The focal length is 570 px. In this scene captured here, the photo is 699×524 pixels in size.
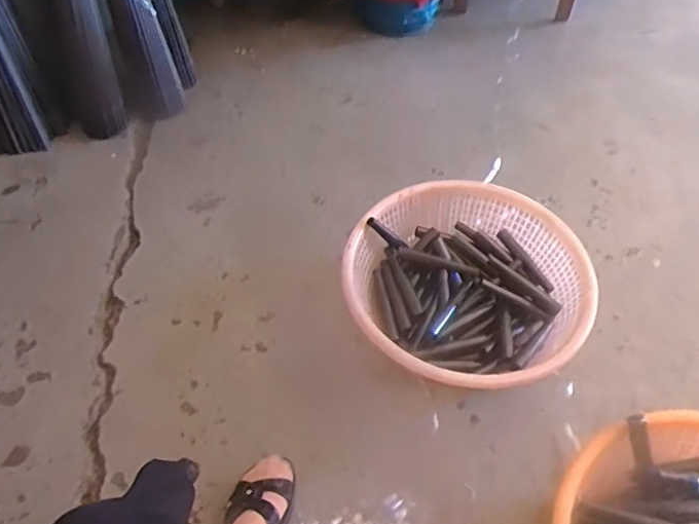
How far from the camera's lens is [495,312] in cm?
99.2

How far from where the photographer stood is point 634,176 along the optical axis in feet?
4.039

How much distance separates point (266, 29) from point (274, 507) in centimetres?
127.8

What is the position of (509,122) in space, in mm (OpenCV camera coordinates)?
(372, -324, 1334)

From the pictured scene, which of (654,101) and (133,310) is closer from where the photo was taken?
(133,310)

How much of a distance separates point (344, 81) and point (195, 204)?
0.504 metres

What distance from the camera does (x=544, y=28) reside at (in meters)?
1.556

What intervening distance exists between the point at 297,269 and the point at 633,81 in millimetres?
978

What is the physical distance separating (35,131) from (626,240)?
1.336 meters

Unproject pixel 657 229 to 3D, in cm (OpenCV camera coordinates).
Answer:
(62.0, -6.5, 115.7)

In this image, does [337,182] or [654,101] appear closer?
[337,182]

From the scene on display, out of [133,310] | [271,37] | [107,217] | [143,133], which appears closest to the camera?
[133,310]

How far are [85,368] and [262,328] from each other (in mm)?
299

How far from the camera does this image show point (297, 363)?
0.988 m

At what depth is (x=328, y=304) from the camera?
105.8 cm

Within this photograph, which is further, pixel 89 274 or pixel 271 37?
pixel 271 37

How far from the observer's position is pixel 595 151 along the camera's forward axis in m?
1.275

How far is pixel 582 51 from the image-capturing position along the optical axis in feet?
4.885

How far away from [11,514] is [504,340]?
0.770 meters

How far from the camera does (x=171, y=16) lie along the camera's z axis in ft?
4.369

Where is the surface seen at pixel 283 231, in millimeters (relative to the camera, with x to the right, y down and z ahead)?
(-133, -61, 1154)

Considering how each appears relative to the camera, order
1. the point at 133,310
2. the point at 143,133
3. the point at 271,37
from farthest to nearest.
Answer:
the point at 271,37 > the point at 143,133 > the point at 133,310

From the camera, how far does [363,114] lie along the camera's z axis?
1365 millimetres
